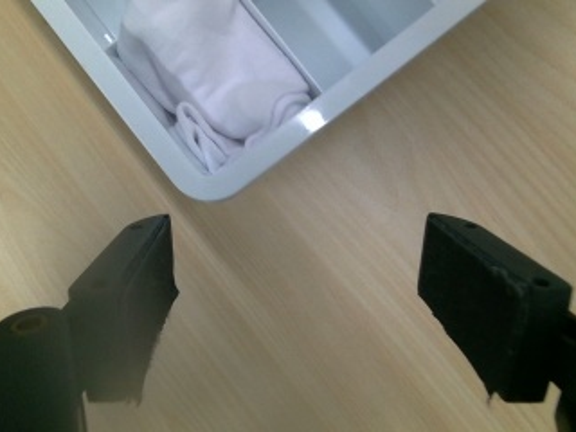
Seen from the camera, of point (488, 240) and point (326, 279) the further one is point (326, 279).
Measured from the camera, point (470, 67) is 22.1 centimeters away.
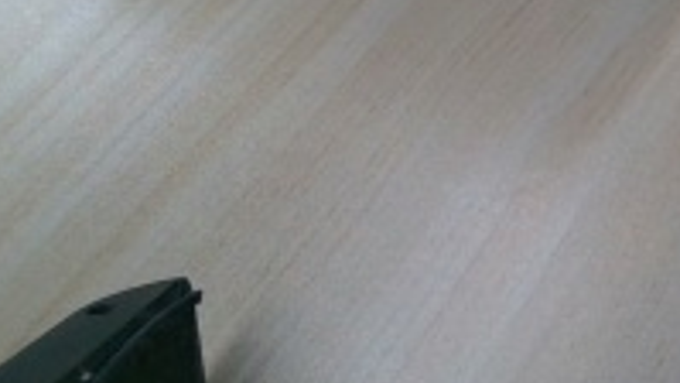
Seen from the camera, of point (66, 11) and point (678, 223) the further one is point (66, 11).
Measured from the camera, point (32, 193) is 12.8 centimeters away.
